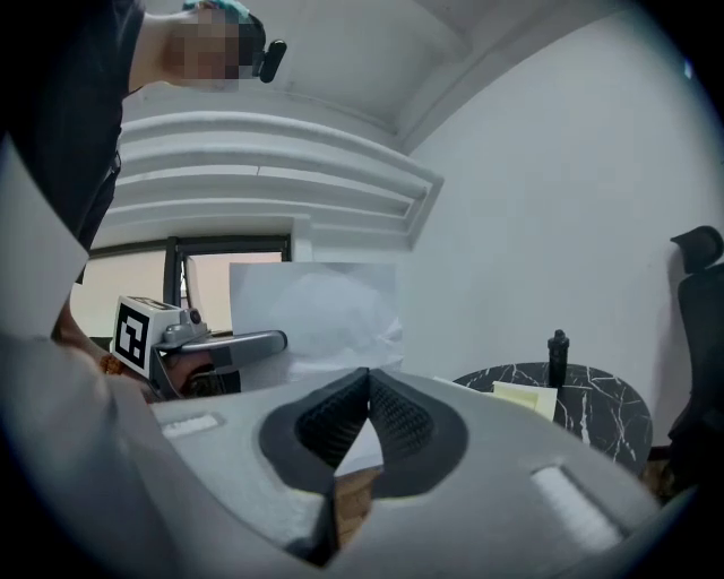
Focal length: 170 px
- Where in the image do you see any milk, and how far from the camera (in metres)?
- I can't find the milk in this picture.
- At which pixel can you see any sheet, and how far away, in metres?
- (318, 311), 0.19 metres
